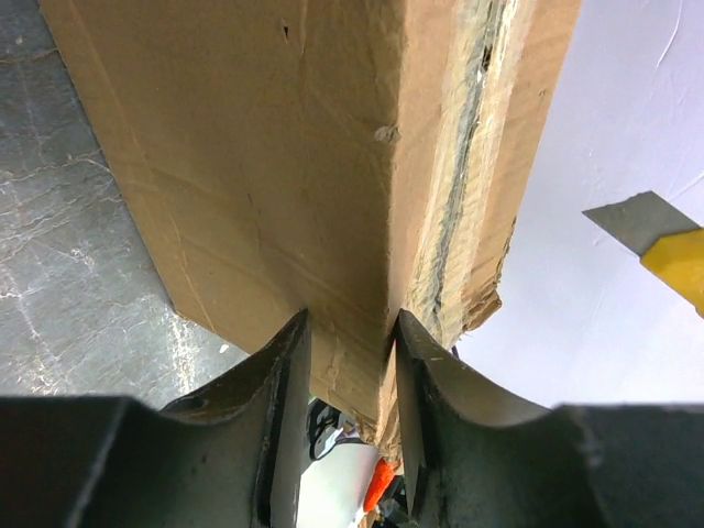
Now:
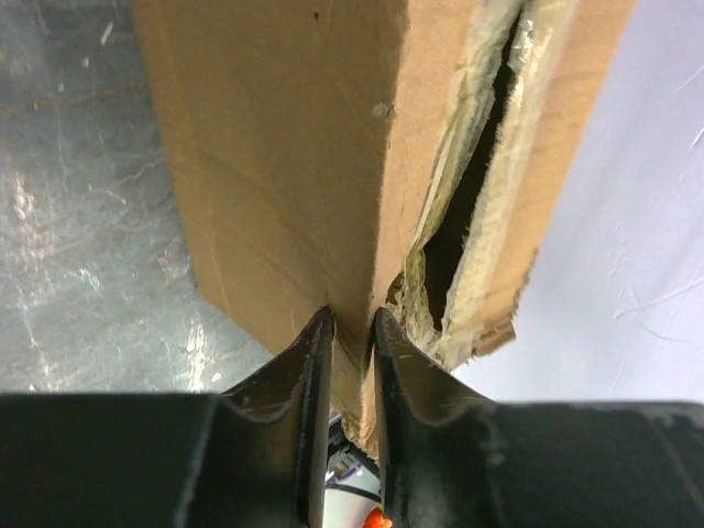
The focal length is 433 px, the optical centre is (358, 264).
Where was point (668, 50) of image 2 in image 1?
out of view
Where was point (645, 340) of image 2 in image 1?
[624, 262]
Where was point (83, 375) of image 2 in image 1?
[91, 362]
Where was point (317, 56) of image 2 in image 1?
moved
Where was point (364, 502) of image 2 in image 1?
[372, 452]
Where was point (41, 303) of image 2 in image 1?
[36, 289]
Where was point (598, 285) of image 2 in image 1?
[577, 214]
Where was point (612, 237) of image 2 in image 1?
[586, 165]
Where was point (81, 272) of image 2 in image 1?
[74, 252]
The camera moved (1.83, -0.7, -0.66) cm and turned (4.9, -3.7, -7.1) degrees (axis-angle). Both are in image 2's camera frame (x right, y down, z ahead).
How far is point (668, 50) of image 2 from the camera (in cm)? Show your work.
Same point in image 1: out of view, so can't triangulate
Depth by eye ≈ 48.5 cm
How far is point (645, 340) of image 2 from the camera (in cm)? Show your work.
Same point in image 1: (624, 262)
Lens distortion: small
Corrected for the turn = (624, 262) rotated by (-4.9, 3.7, 7.1) degrees = (662, 336)
Shift in x = 662 − 645 = 17 px
Pixels from centre = 662 − 358 = 304 px
Depth = (focal length × move right − pixels from centre × move ahead) ÷ shift = (433 × 1.83 − 304 × (-0.66)) ÷ 17 = (792.39 − (-200.64)) ÷ 17 = 993.03 ÷ 17 = 58.4 cm
